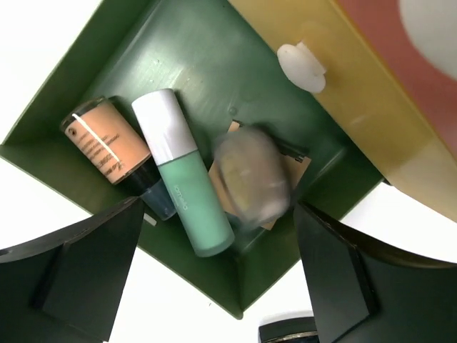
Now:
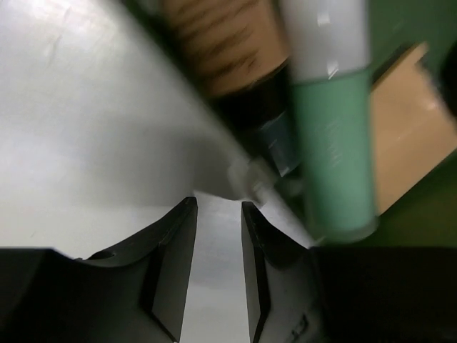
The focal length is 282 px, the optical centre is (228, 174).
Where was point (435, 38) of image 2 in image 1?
[259, 112]
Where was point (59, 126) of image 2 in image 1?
[49, 206]
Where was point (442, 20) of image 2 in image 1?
[258, 101]
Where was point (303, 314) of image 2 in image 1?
on the gripper
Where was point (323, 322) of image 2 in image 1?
on the gripper
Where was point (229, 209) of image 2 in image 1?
hidden
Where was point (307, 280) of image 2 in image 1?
on the gripper
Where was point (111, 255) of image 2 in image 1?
on the gripper
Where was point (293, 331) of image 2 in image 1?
on the gripper
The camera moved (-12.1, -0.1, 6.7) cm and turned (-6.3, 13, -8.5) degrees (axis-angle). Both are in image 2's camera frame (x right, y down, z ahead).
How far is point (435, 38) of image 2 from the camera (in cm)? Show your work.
Match in image 1: (259, 112)
Lens distortion: small
Corrected for the turn = (259, 112) rotated by (6.3, -13, 8.5) degrees = (206, 79)
Disparity in x = 206 − 435 = -229 px
Pixels from centre = 206 − 228 = -22 px
Depth = (focal length × move right − pixels from centre × move ahead) ÷ disparity = (282 × (-12.1) − (-22) × 6.7) ÷ (-229) = (-3412.2 − (-147.4)) ÷ (-229) = -3264.8 ÷ (-229) = 14.3 cm
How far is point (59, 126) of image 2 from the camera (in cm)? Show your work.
Match in image 1: (49, 206)
Lens distortion: small
Corrected for the turn = (49, 206) rotated by (6.3, -13, 8.5) degrees = (-59, 141)
Disparity in x = -59 − 59 = -118 px
Pixels from centre = -59 − 228 = -287 px
Depth = (focal length × move right − pixels from centre × move ahead) ÷ disparity = (282 × (-12.1) − (-287) × 6.7) ÷ (-118) = (-3412.2 − (-1922.9)) ÷ (-118) = -1489.3 ÷ (-118) = 12.6 cm
